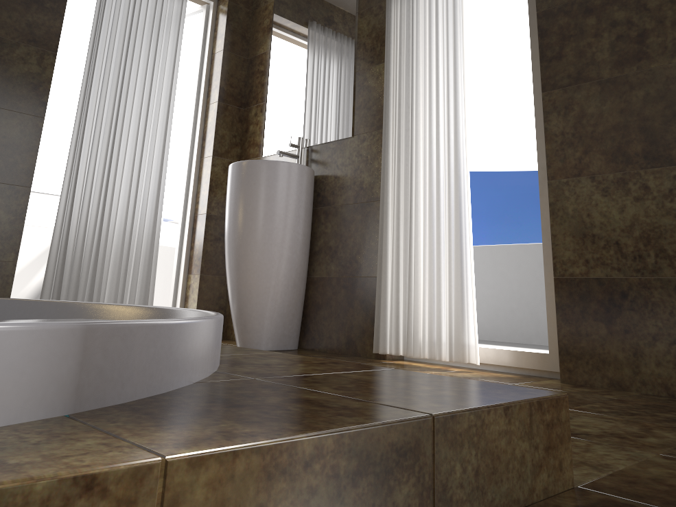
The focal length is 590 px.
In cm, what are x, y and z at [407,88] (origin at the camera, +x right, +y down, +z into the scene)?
(33, -78, 274)

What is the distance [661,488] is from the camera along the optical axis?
0.96 meters

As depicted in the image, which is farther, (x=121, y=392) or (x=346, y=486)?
(x=121, y=392)

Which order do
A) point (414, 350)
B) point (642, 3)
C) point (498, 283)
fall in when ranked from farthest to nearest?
point (498, 283), point (414, 350), point (642, 3)

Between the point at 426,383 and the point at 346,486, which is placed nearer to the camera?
the point at 346,486

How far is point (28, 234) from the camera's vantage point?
205 inches

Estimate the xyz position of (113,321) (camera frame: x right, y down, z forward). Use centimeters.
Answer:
(-25, 7, 69)

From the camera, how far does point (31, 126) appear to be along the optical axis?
289 cm

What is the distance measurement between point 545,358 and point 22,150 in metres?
2.54

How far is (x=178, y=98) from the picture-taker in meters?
3.90

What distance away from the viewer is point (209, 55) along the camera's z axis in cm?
377

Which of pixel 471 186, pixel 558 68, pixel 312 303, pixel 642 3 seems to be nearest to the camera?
pixel 642 3

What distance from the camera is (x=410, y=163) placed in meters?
2.72

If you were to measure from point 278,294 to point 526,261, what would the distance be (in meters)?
2.87

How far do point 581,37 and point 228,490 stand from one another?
2195 mm

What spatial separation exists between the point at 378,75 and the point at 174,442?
265 centimetres

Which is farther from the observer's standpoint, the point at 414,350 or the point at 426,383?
the point at 414,350

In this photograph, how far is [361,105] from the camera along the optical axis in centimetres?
302

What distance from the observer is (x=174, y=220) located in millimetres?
3773

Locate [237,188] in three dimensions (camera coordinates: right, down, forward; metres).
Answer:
(-0.50, -0.32, 2.97)

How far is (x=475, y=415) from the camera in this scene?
781 mm

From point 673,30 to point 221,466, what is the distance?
6.94 ft

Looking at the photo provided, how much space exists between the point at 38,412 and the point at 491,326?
502cm
